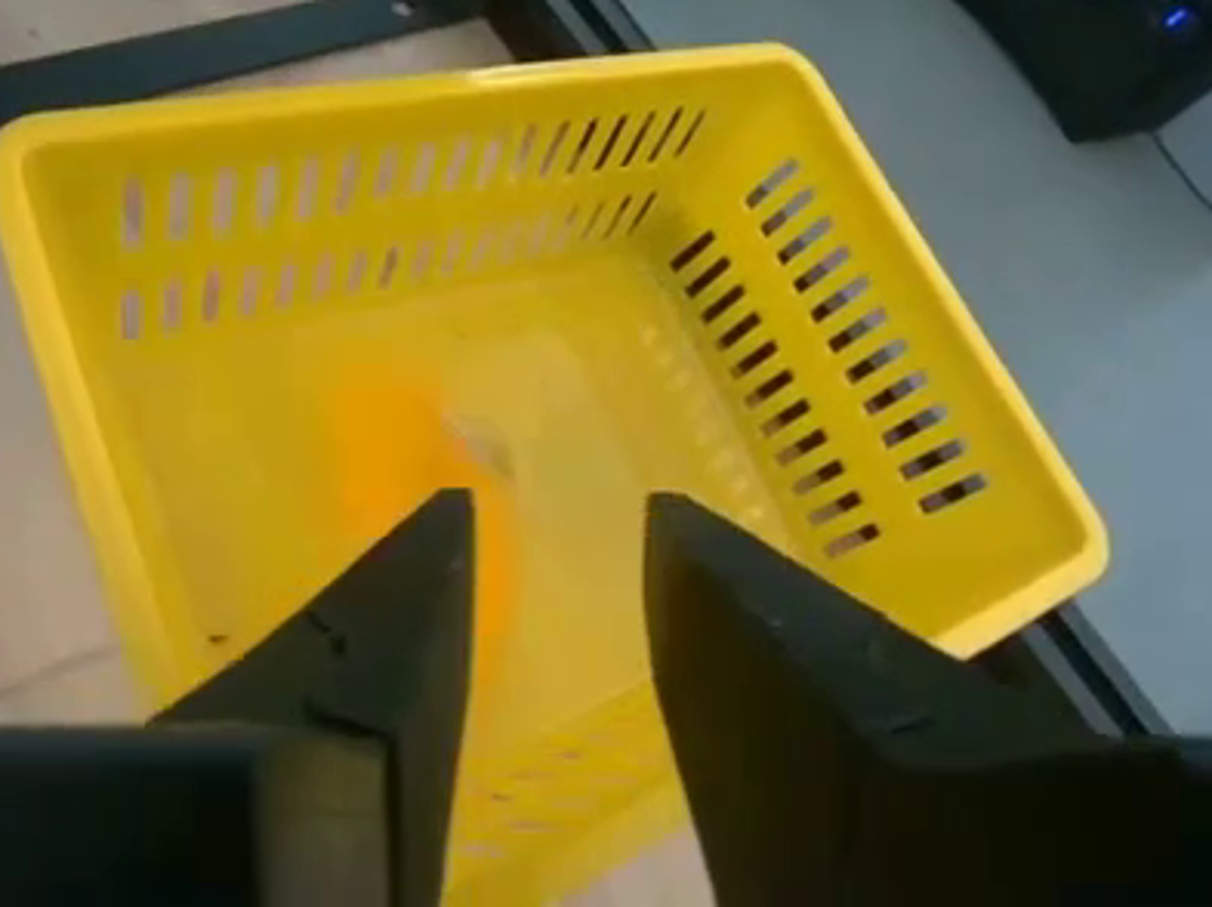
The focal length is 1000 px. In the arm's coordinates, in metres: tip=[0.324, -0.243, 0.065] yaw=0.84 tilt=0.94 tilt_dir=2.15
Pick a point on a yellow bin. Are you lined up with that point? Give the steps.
Yellow bin: at (433, 109)
Going straight down, the gripper lands at: (394, 679)
Gap right in the picture ≈ -0.013 m, after correcting for the viewing angle (in raw pixels, the point is right of the landing spot)
Gap up in the picture ≈ 0.079 m
Picture right, in the arm's axes = (cos(yaw), sin(yaw)) = (cos(0.84), sin(0.84)) = (0.667, 0.745)
Picture up, in the arm's axes = (-sin(yaw), cos(yaw)) = (-0.745, 0.667)
Move = gap right · picture right + gap up · picture up = -0.013 · (0.667, 0.745) + 0.079 · (-0.745, 0.667) = (-0.068, 0.043) m
Target = tip + move = (0.324, -0.243) + (-0.068, 0.043) = (0.256, -0.200) m
Length of the move = √((-0.068)² + 0.043²) = 0.080 m
Lined up (within 0.02 m)? 0.080 ≥ 0.02, so no
